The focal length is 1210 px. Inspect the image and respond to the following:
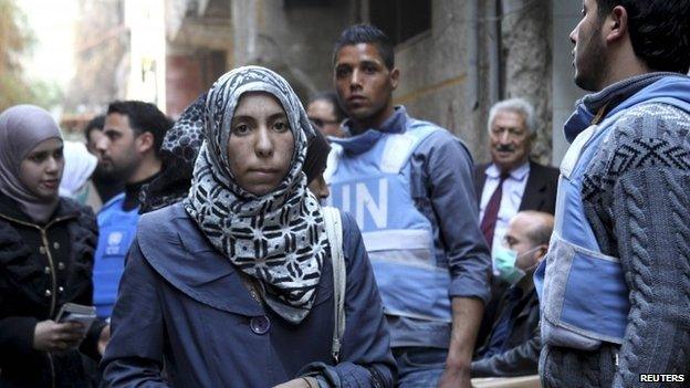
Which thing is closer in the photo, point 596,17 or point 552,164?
point 596,17

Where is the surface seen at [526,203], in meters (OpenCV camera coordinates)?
(0.97, 0.05, 6.46)

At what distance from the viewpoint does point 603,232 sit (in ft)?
8.59

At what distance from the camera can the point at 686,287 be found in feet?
8.11

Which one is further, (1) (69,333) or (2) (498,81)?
(2) (498,81)

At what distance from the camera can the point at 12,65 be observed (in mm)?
27859

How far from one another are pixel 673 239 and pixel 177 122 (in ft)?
6.84

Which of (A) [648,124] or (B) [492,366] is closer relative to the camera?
(A) [648,124]

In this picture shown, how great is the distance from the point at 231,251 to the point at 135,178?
3078 mm

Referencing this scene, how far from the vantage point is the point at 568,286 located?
8.65ft

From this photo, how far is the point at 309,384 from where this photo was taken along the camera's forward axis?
2830mm

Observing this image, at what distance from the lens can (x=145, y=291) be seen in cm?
292

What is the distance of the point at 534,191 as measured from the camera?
651 centimetres

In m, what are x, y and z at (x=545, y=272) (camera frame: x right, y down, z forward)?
(0.46, 0.18, 2.78)

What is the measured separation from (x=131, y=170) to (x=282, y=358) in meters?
3.25

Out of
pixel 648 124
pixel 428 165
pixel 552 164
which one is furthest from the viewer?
pixel 552 164

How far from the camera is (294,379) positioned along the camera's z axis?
9.36ft

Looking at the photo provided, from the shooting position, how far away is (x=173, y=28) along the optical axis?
20.2 m

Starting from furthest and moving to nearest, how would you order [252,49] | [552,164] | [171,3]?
[171,3] > [252,49] > [552,164]

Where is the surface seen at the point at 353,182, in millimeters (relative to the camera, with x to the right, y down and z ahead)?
(31, -41, 4500)

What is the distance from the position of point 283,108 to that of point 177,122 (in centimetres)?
117

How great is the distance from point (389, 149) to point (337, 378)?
66.3 inches

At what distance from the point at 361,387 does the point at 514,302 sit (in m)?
2.40
